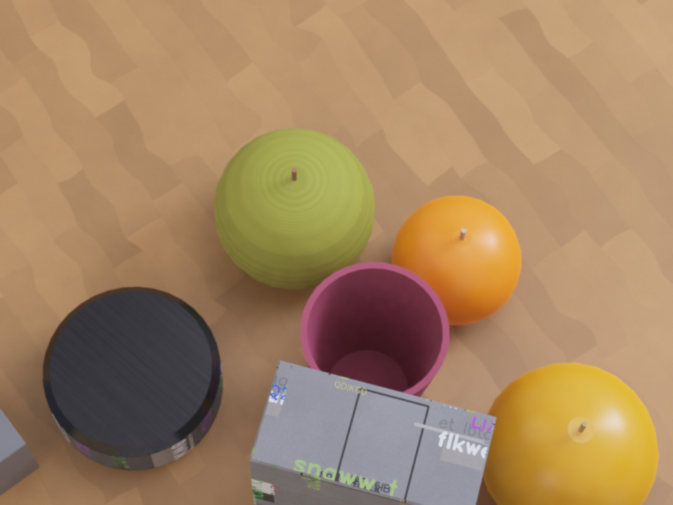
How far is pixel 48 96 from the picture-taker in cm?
87.8

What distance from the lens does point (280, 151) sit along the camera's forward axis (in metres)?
0.791

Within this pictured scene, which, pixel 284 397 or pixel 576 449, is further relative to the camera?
pixel 576 449

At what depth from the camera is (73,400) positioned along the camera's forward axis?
2.563 feet

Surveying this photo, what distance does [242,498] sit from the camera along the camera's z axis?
80.2 cm

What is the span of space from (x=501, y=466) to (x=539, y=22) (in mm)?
270

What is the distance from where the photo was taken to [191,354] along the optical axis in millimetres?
791

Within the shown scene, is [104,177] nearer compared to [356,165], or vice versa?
[356,165]

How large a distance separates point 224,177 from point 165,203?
6.5 centimetres

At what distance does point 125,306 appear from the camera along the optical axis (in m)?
0.799

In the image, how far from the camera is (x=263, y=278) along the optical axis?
805 mm

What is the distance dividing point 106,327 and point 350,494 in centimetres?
20.6

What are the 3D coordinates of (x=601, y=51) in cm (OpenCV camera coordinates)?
(14.3, -10.9, 89.5)

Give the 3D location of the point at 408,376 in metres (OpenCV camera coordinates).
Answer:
(0.035, 0.061, 0.816)

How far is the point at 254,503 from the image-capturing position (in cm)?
69.5

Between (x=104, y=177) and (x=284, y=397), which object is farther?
(x=104, y=177)

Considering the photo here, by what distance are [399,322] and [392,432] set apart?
6.34 inches

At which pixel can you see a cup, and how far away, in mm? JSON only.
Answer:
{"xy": [376, 327], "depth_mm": 802}
